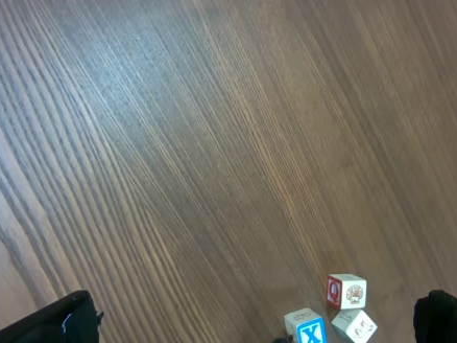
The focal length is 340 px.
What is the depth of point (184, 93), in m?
0.324
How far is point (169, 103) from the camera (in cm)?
31.9
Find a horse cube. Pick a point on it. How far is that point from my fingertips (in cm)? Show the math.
Where the fingertips would meet: pixel (257, 309), depth: about 9.5 cm
Horse cube: pixel (347, 287), depth: about 35.0 cm
Ahead = object depth - fingertip depth = 35.0 - 9.5 = 25.5 cm
Right of the fingertips: about 9.1 cm
Down from the fingertips: about 6.8 cm
Straight-line distance = sqrt(ahead^2 + right^2 + down^2) = sqrt(25.5^2 + 9.1^2 + 6.8^2) = 27.9 cm
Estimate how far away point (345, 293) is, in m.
0.350
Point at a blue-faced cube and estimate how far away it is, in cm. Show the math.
Location: (304, 322)
Edges: (292, 335), (324, 324)
Apparent size = sqrt((324 - 292)^2 + (335 - 324)^2) = 34 px
Real size: about 3.4 cm
Depth = focal length * real size / apparent size = 340 * 3.4 / 34 = 34.0 cm
